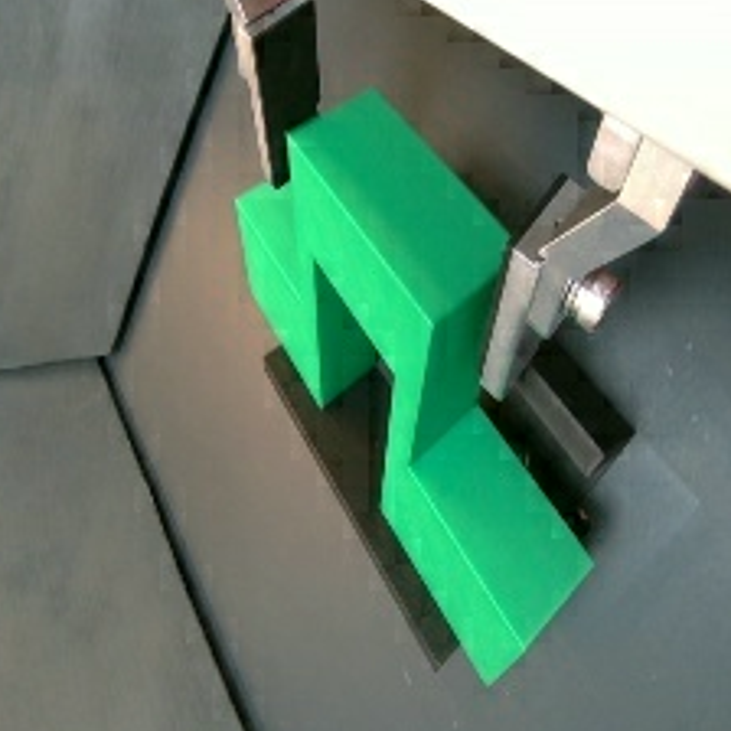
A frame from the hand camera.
In camera coordinates, pixel column 24, row 461 has a depth of 13.9 inches.
In camera coordinates, pixel column 487, row 657 has a depth of 6.3 inches.
In camera coordinates, pixel column 305, row 435 has a depth of 8.4 inches.
